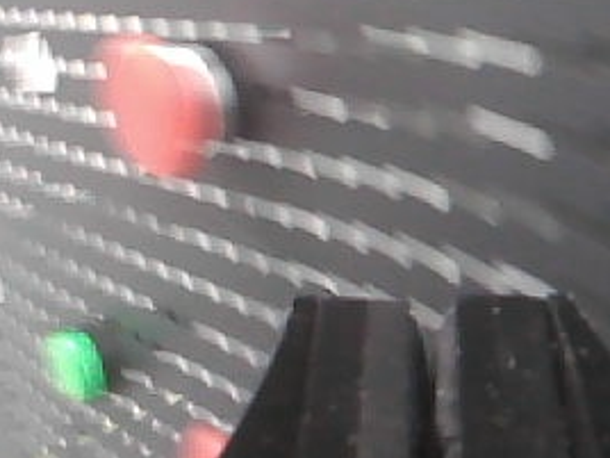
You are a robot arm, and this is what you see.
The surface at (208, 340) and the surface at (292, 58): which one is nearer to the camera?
surface at (292, 58)
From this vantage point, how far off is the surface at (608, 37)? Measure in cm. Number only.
19.9
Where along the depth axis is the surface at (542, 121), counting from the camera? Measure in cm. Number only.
22.2
